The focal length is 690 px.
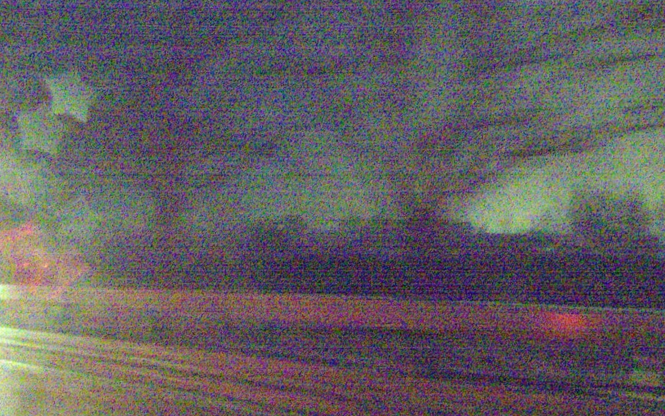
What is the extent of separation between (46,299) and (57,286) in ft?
0.78

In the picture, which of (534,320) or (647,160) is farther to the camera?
(647,160)

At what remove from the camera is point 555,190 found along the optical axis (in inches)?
573

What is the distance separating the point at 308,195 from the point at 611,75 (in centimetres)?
692

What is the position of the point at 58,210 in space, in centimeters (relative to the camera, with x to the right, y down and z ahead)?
(-884, 7, 2142)

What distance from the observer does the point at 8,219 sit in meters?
9.91

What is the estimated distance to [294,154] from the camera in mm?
13540

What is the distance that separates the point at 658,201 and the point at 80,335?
20.8 metres

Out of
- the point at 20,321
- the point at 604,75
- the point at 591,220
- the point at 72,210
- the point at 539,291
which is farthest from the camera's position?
the point at 72,210

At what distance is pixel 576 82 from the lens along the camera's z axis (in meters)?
9.48

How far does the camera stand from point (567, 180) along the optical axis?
1470 cm

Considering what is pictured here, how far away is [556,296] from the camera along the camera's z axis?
3667 mm

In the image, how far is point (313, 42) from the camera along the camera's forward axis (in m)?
1.61

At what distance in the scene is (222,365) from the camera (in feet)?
77.9

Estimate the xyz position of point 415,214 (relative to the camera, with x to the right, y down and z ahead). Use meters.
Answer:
(1.23, 0.11, 10.58)

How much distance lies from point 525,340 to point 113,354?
23.9 metres

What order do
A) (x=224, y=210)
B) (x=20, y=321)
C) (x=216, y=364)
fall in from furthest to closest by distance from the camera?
1. (x=216, y=364)
2. (x=20, y=321)
3. (x=224, y=210)

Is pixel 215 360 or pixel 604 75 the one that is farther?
pixel 215 360

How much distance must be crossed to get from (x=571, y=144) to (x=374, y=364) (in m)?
17.4

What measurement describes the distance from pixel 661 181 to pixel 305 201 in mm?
6453

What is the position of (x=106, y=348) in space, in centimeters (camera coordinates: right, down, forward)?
(-912, 552, 2668)

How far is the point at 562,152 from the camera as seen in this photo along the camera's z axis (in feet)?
33.1

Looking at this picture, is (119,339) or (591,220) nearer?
(591,220)
